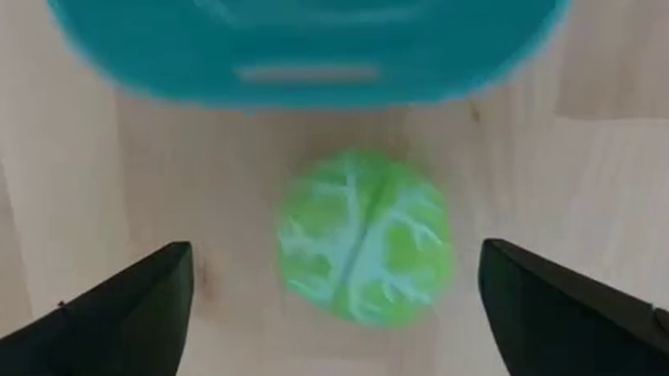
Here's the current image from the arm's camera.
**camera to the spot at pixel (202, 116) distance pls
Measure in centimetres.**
16.9

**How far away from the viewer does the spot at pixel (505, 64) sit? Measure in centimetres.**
10.0

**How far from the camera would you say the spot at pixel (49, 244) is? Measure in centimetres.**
18.8

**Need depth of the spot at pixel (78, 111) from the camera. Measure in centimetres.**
16.9

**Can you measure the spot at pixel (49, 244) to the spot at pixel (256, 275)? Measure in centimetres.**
7.9

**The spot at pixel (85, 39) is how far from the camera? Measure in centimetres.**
10.2

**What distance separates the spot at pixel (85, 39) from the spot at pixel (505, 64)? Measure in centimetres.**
8.3

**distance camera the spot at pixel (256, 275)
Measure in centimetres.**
18.9

